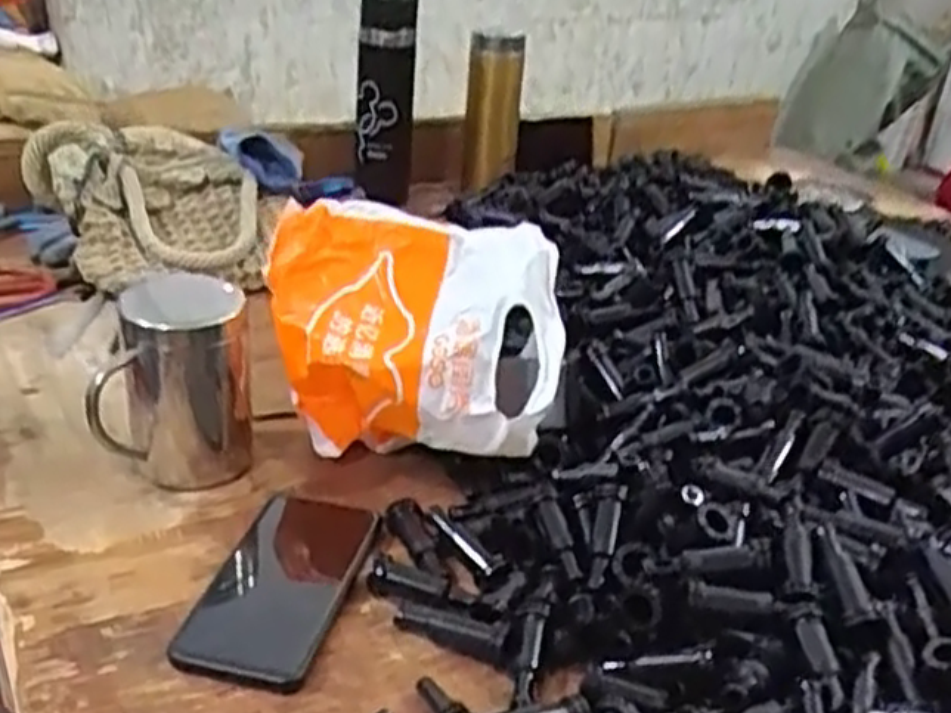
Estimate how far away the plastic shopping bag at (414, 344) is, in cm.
68.6
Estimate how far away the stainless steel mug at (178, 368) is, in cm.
67.7
